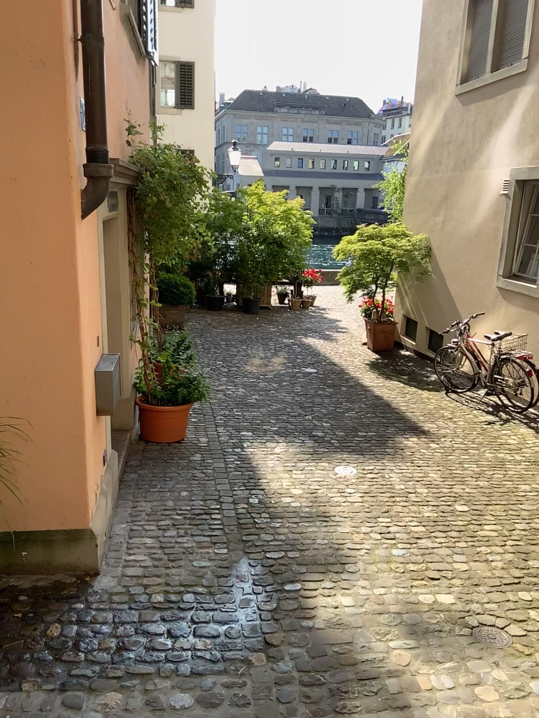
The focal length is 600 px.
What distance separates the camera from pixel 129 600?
10.3ft

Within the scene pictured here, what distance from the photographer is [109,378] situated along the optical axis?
3875mm

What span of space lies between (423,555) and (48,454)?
2.31 metres

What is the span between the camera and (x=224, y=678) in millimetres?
2629

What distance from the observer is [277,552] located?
3678 mm

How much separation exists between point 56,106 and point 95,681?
2.55 metres

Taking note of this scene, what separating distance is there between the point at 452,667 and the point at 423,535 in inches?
49.8

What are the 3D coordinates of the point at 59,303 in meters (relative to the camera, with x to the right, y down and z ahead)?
(-1.04, -0.27, 2.94)

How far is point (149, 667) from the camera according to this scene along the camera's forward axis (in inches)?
105

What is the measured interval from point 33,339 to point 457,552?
9.23 feet

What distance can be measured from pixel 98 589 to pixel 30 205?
200 centimetres

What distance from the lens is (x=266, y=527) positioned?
398 centimetres

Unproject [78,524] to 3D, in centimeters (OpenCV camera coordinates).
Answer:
(-107, 94, 334)

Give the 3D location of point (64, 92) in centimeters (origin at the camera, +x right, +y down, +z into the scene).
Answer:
(-93, -119, 270)

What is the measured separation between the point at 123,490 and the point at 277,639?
1.91 m

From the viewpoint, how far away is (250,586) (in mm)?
3301

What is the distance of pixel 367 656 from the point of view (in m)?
2.81

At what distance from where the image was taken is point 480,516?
4.27 meters
